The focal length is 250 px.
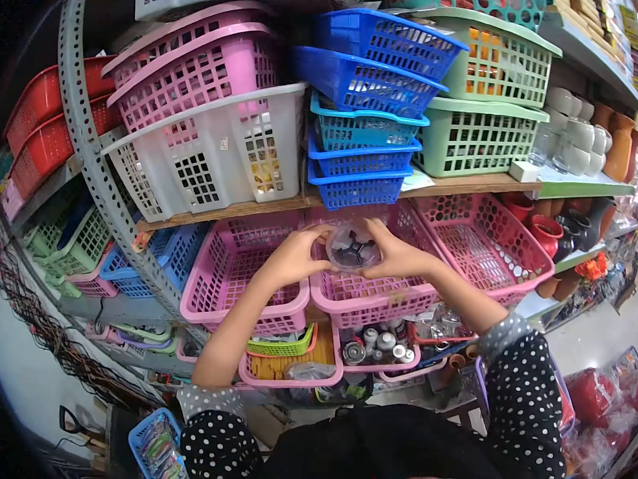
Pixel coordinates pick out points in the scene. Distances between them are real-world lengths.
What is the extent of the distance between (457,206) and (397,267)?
59.3 centimetres

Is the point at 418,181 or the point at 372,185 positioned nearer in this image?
the point at 372,185

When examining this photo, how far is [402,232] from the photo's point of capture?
780 millimetres

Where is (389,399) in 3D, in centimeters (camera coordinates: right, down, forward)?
(41.2, 101.1, 125.3)

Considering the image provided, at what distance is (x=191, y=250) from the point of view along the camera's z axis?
0.679m

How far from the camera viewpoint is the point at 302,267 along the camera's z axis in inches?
14.80

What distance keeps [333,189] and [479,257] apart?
0.619 metres

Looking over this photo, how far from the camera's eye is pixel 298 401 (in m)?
1.051

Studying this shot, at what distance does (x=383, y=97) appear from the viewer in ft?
0.677

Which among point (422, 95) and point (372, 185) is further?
point (372, 185)

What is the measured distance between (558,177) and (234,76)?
74.2 centimetres

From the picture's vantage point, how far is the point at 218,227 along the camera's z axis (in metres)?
0.762

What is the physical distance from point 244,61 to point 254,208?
22.2 cm

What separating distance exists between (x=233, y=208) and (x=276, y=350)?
0.449 metres

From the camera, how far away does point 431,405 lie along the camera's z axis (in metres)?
1.167

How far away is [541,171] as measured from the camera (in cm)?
41.0

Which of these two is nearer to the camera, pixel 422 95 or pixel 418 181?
pixel 422 95

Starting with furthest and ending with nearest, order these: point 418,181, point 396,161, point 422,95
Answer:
1. point 418,181
2. point 396,161
3. point 422,95

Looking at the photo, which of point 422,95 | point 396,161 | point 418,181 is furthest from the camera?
point 418,181

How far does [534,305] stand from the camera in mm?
884

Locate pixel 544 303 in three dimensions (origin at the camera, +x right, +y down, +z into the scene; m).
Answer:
(1.206, 0.359, 0.860)

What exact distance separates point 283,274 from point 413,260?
0.195 m

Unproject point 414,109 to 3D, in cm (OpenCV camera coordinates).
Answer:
(10.0, -14.1, 22.2)
